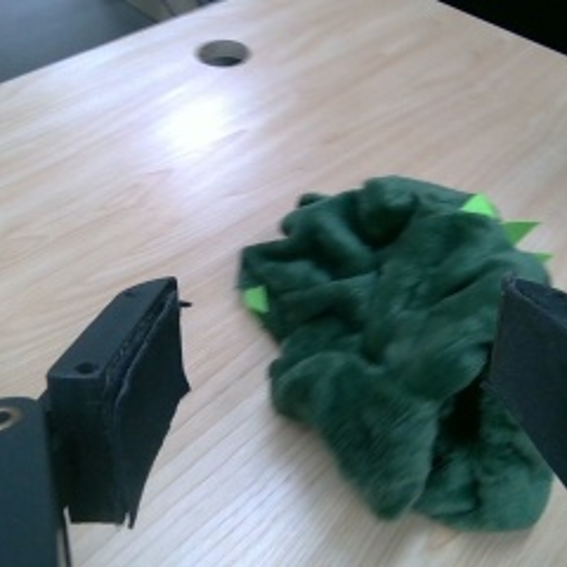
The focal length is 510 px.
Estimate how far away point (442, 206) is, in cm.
23.4
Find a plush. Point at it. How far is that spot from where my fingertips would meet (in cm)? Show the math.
Where the fingertips would meet: at (327, 317), depth ≈ 11.4 cm
Plush: at (398, 317), depth ≈ 22.8 cm
Ahead = object depth − fingertip depth = 22.8 − 11.4 = 11.4 cm
Right of the fingertips ≈ 4.1 cm
Down from the fingertips ≈ 0.8 cm
Total distance = √(ahead² + right² + down²) = √(11.4² + 4.1² + 0.8²) = 12.1 cm
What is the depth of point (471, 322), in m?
0.20
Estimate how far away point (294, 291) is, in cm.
26.6
